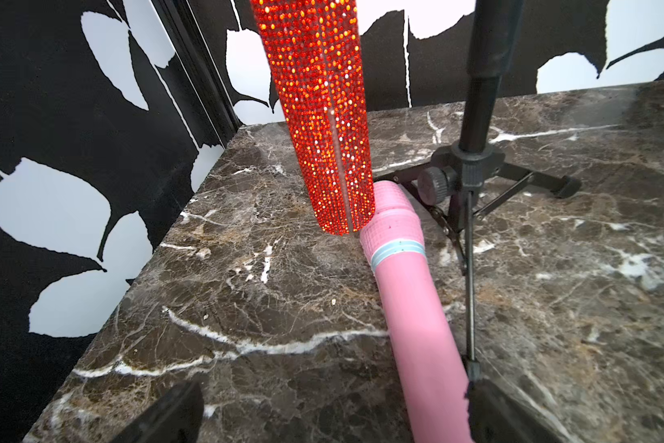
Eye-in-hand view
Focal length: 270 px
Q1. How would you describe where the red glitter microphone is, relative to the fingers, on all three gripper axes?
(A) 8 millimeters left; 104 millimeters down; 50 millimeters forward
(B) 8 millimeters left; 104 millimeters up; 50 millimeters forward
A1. B

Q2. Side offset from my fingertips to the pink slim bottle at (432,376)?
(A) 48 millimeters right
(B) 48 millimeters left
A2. A

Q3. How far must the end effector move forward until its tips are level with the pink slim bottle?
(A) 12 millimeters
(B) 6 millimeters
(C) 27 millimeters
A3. C

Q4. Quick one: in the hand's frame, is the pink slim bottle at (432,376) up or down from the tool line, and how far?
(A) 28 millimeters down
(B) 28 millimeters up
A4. A

